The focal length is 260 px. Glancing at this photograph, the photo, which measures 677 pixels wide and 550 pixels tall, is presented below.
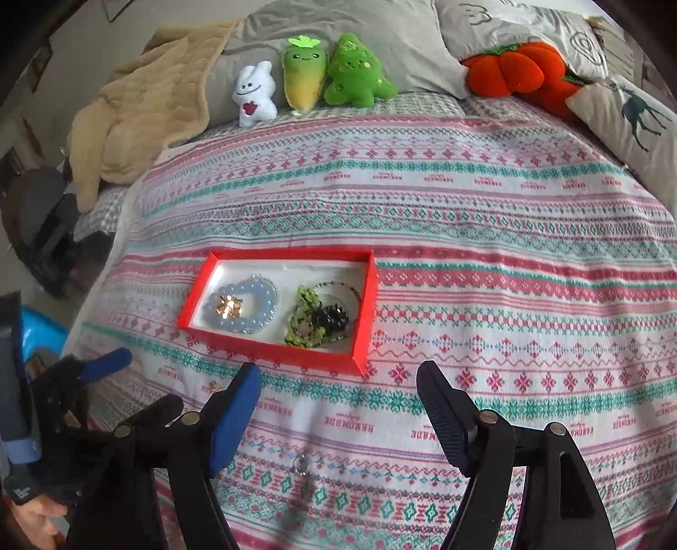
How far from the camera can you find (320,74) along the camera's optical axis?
449 millimetres

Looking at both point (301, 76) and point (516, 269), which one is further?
point (301, 76)

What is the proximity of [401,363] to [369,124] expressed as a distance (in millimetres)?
381

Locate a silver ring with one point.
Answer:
(301, 463)

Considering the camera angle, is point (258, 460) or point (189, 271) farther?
point (189, 271)

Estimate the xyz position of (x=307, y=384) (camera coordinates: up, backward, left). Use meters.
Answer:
(-0.078, -0.223, 0.029)

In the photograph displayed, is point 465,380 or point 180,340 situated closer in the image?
point 465,380

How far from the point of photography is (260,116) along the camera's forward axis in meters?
0.52

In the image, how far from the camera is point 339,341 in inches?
7.60

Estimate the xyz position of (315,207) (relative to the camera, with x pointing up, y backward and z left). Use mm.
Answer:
(113, -312, 30)

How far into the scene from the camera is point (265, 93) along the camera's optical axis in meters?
0.49

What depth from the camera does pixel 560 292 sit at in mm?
204

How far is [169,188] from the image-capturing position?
0.47 m

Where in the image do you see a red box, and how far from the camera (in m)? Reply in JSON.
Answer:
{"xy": [275, 352], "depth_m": 0.207}

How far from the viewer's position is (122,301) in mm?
314

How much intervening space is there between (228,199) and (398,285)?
1.056 feet

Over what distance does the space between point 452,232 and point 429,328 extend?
12.2 centimetres

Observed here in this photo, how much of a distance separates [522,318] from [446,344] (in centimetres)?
8.3

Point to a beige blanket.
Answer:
(140, 110)

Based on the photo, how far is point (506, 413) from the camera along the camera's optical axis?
0.559ft

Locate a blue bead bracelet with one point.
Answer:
(258, 291)
